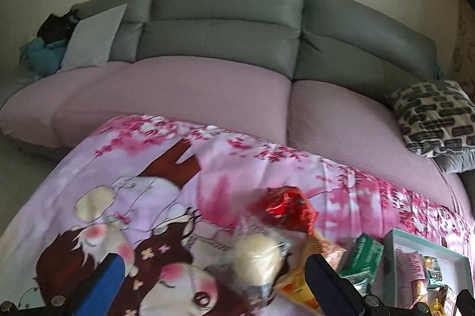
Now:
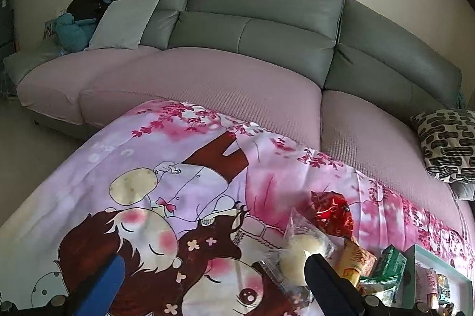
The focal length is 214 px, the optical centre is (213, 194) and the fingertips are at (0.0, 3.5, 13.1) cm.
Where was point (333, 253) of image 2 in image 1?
[291, 250]
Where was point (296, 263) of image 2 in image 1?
[244, 264]
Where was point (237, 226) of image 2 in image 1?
[189, 232]
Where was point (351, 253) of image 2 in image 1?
[311, 247]
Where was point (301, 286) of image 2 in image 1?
[254, 286]
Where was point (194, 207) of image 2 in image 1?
[147, 217]
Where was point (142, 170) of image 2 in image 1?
[102, 188]
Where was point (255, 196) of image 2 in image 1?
[207, 200]
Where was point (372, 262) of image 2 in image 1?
[338, 254]
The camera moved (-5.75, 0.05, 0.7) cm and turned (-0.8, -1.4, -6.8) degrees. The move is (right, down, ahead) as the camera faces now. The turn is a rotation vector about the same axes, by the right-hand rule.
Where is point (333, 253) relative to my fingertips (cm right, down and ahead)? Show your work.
In image 1: (291, 250)
Lens distortion: too large to triangulate
Estimated depth ≈ 23.8 cm
Right of the camera ≈ 15.5 cm
Down from the camera ≈ 7.5 cm
Offset = (right, down, depth) - fingertips = (15.5, 7.5, 23.8) - (0.0, 3.5, 13.1) = (15.5, 4.0, 10.7) cm
Would closing now pinch that exact spot? no
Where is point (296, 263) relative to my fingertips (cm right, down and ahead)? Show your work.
In image 1: (244, 264)
Lens distortion: too large to triangulate
Estimated depth ≈ 19.1 cm
Right of the camera ≈ 8.2 cm
Down from the camera ≈ 6.7 cm
Offset = (right, down, depth) - fingertips = (8.2, 6.7, 19.1) - (0.0, 3.5, 13.1) = (8.2, 3.2, 6.0) cm
Would closing now pinch that exact spot? no
